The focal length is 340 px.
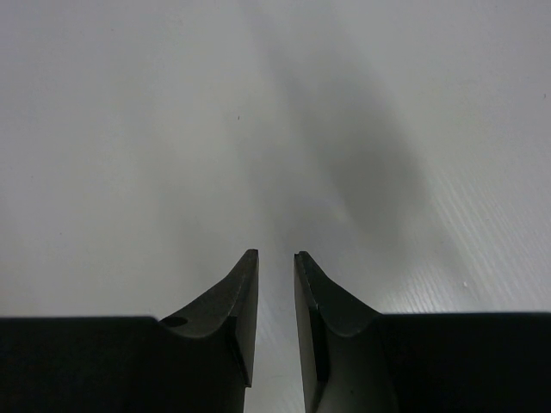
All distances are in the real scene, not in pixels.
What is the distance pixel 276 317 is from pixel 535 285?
16.2 centimetres

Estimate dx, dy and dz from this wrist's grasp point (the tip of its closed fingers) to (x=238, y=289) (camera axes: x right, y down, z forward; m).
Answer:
(-0.010, 0.002, -0.049)

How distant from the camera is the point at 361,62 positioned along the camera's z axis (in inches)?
8.74

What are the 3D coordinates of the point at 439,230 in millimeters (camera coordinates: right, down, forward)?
(99, 12, 211)

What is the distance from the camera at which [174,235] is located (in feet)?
0.842

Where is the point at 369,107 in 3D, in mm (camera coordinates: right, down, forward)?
(58, -67, 221)

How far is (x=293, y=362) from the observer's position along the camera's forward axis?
23.5 cm

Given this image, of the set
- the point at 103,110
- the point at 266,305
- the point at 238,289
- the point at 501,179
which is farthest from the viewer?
the point at 103,110

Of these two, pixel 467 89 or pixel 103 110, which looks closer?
pixel 467 89

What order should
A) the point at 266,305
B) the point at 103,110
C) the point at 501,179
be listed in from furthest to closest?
the point at 103,110, the point at 266,305, the point at 501,179

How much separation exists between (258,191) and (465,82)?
14.9cm

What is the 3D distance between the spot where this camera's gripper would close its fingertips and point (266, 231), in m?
0.091

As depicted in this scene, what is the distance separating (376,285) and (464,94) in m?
0.132

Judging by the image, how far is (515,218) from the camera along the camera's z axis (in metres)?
0.201

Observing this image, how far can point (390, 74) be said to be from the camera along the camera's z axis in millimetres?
217

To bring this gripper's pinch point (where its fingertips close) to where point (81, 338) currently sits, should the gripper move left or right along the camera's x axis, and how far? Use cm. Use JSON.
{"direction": "left", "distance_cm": 1.7}

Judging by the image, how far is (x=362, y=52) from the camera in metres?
0.222

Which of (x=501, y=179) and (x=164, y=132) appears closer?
(x=501, y=179)

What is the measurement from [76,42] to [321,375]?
12.67 inches

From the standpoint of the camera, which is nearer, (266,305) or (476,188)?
(476,188)

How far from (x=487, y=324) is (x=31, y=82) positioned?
0.370 meters

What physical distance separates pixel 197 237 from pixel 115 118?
119 millimetres

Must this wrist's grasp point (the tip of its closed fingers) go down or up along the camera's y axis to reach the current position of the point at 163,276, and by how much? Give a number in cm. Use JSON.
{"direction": "down", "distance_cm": 2.9}

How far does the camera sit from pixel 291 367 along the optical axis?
235 millimetres

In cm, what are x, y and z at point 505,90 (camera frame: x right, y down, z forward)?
(13.5, -7.2, 20.1)

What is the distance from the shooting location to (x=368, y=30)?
0.221m

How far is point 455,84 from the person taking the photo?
208mm
